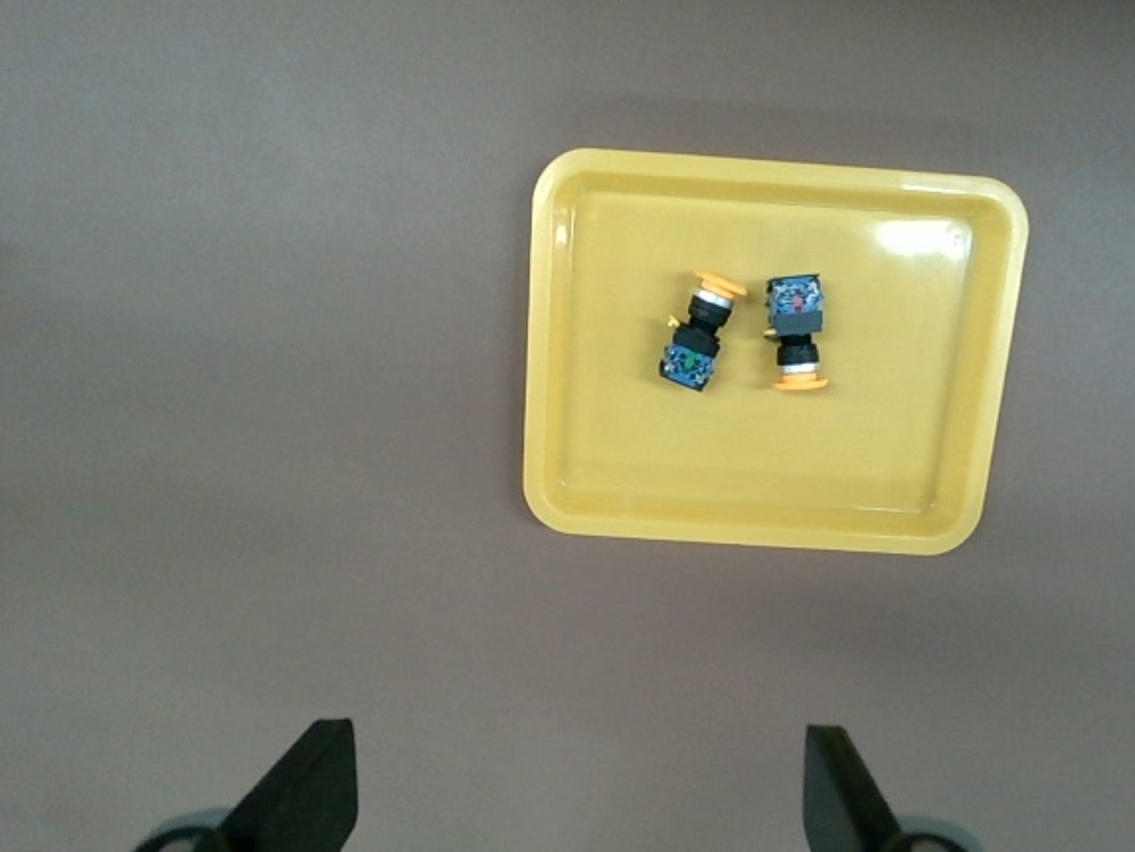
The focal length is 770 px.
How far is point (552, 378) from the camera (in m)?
0.540
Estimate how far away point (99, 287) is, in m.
0.544
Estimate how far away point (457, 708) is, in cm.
61.5
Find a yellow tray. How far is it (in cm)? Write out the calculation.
Pixel: (615, 424)
Edges: (529, 338), (1004, 369)
Apparent span = √((1004 − 529)² + (369 − 338)²) = 476 px
Actual span ≈ 33.2 cm
Distance from the camera = focal length × actual span / apparent span = 770 × 33.2 / 476 = 53.7 cm
